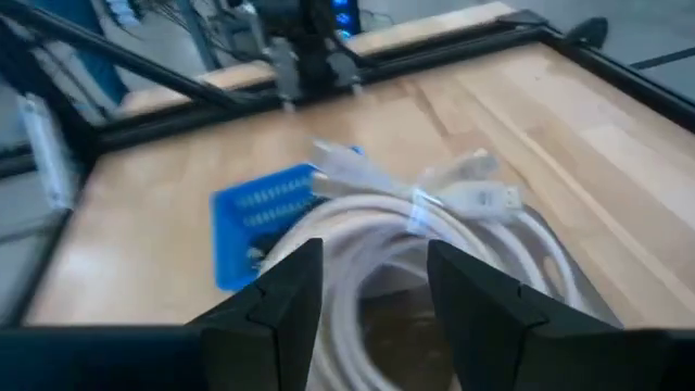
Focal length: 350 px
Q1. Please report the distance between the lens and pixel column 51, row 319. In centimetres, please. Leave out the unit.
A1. 33.9

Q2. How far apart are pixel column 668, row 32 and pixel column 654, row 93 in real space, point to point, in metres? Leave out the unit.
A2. 2.467

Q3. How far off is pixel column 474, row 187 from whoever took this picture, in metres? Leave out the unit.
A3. 0.182

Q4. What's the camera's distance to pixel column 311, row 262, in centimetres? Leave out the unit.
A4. 8.7

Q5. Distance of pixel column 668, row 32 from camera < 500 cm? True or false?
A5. true

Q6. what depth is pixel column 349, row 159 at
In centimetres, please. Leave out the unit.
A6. 19.7

